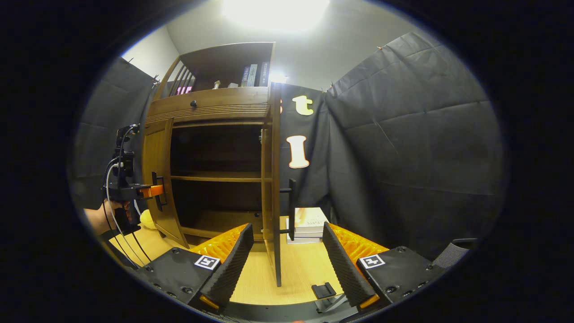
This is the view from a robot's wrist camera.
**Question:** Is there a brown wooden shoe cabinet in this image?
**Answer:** Yep

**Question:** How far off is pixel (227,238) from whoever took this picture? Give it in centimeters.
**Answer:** Approx. 10.4 centimeters

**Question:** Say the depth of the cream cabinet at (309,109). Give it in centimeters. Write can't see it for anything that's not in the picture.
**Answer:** can't see it

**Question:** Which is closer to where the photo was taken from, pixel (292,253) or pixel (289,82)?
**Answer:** Pixel (292,253)

